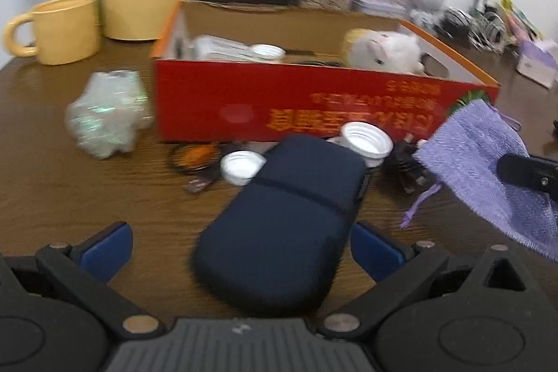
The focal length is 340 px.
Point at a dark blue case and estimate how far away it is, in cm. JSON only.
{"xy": [285, 223], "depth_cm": 18.0}
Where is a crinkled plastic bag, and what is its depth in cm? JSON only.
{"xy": [108, 118], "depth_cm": 22.6}
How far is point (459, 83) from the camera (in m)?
0.263
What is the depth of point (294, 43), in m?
0.470
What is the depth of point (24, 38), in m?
0.692
